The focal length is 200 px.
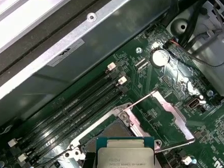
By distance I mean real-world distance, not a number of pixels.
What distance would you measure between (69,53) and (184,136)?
17.3 cm

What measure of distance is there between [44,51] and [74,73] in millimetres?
118

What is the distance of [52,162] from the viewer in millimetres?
243

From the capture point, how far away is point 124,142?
0.516 ft

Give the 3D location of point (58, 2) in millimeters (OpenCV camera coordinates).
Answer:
(-75, -115, 279)

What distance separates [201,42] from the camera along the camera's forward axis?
0.264 metres

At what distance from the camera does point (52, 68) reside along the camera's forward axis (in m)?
0.152

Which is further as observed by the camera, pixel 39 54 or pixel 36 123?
pixel 36 123

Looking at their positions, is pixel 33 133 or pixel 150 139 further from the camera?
pixel 33 133

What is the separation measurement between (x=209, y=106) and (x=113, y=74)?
0.124 meters

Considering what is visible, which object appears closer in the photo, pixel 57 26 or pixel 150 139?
pixel 57 26

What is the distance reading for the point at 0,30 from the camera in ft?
0.912

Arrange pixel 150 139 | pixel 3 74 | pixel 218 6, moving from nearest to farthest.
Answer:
pixel 3 74 → pixel 150 139 → pixel 218 6

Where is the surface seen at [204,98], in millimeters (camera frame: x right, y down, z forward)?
(112, 17, 244)

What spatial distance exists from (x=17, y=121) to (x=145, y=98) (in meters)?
0.157

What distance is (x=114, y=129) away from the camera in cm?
24.1

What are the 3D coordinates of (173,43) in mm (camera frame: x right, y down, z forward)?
(72, -48, 234)

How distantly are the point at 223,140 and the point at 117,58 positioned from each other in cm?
16.0

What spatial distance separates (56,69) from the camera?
0.160 meters

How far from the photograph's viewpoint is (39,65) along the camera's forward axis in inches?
3.88

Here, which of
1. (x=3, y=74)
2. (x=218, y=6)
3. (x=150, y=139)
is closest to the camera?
(x=3, y=74)

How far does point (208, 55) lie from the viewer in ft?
0.858

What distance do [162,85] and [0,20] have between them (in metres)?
0.240
